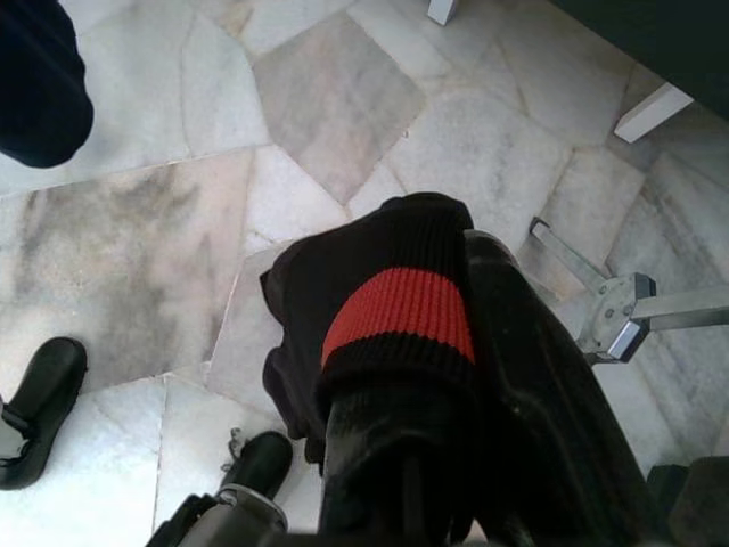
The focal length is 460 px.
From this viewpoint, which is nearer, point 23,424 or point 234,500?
point 234,500

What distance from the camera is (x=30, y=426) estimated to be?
547mm

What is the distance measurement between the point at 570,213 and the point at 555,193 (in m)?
0.041

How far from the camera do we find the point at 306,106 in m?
0.743

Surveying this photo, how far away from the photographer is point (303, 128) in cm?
73.3

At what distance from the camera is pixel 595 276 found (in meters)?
0.476

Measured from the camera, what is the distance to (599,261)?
745 mm

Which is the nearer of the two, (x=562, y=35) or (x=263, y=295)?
(x=263, y=295)

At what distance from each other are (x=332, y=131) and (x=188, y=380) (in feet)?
1.414

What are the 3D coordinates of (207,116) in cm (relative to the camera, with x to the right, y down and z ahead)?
(-24.8, -24.0, 72.0)

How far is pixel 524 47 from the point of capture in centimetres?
82.4

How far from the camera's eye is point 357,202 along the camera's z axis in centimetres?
71.5

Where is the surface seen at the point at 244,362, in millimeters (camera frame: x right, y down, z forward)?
(-170, 130, 644)

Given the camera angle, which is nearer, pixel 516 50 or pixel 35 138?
pixel 35 138

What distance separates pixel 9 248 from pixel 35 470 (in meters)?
0.301

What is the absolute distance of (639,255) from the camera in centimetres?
75.8

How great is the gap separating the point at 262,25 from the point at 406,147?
319 millimetres
